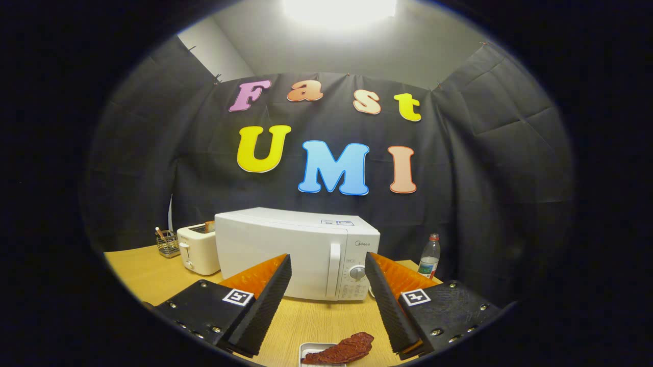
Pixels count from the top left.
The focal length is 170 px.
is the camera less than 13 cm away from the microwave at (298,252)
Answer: No.
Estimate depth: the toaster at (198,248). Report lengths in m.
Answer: 0.321
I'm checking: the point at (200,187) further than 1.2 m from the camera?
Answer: No.
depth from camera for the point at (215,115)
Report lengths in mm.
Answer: 804
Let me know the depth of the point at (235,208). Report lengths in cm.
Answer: 75.3
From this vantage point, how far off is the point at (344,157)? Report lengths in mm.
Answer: 824
